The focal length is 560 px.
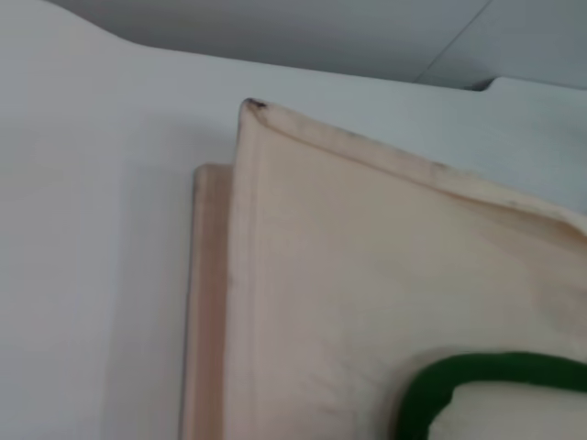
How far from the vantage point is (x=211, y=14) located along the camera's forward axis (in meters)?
0.339

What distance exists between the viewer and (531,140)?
0.470 metres

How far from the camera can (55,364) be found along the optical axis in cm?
19.9

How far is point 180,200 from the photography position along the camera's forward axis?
257 millimetres

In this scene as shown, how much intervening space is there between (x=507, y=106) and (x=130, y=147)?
0.349 metres

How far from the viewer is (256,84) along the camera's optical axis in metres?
0.321

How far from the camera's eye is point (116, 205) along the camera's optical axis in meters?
0.239

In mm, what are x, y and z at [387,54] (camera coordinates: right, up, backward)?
(76, 128, -428)

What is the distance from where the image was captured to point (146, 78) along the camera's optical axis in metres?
0.283

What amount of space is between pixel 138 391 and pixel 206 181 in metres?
0.101

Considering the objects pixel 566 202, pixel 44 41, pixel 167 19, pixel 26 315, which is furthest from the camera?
pixel 566 202

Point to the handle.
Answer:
(486, 376)

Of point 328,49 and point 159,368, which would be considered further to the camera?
point 328,49

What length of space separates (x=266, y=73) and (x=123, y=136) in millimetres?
108

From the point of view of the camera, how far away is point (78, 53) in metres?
0.271

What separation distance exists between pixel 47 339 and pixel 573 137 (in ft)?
1.610

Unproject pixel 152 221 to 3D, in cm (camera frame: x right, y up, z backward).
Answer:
(-5.9, 0.0, -24.4)
